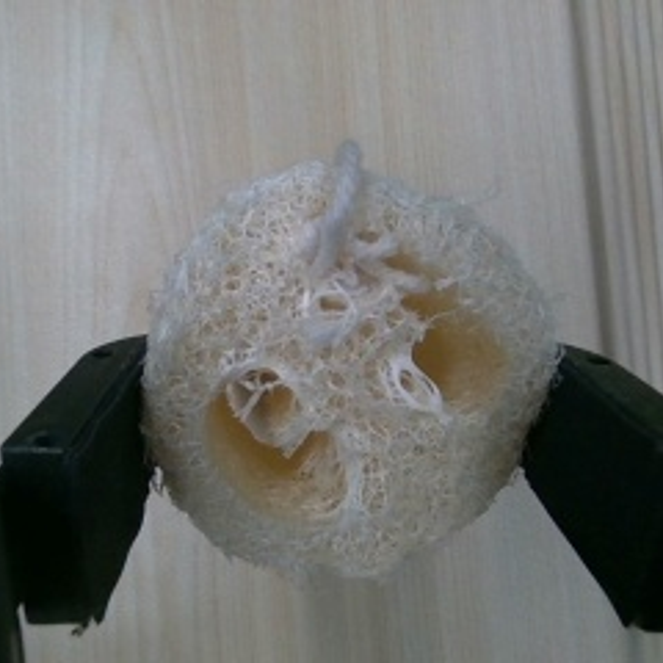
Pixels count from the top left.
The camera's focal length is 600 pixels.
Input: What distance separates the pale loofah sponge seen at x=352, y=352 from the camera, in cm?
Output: 7.3
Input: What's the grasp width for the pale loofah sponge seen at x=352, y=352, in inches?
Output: 2.1
